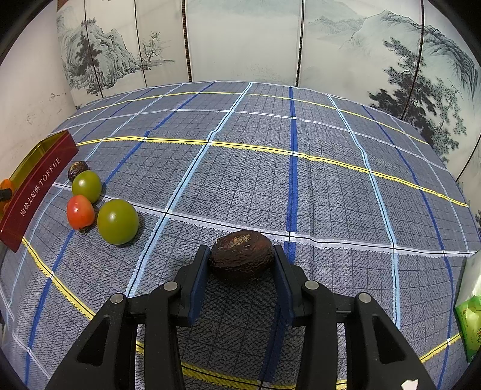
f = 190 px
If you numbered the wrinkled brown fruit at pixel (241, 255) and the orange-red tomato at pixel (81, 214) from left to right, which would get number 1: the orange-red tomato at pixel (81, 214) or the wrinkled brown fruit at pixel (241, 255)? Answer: the orange-red tomato
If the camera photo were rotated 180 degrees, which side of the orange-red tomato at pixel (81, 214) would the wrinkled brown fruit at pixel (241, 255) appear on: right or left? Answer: left
